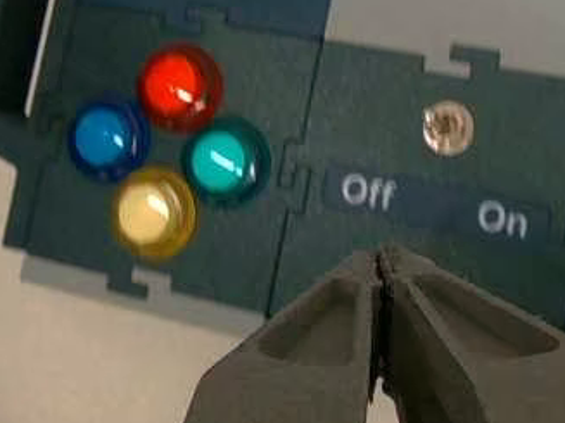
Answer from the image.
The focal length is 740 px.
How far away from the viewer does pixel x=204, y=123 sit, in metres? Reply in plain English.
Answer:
Pixel x=204, y=123 sits 0.260 metres from the camera.
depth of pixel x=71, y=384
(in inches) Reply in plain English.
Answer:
The depth of pixel x=71, y=384 is 14.4 inches.
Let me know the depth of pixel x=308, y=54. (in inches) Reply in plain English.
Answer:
The distance from the camera to pixel x=308, y=54 is 9.8 inches.
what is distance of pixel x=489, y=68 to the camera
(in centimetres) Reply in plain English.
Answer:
Relative to the camera, pixel x=489, y=68 sits at a depth of 23.3 centimetres.
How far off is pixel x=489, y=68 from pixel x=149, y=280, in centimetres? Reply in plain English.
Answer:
As the crow flies, pixel x=149, y=280 to pixel x=489, y=68 is 13.8 centimetres.
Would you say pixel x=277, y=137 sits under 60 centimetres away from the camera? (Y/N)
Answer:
Y
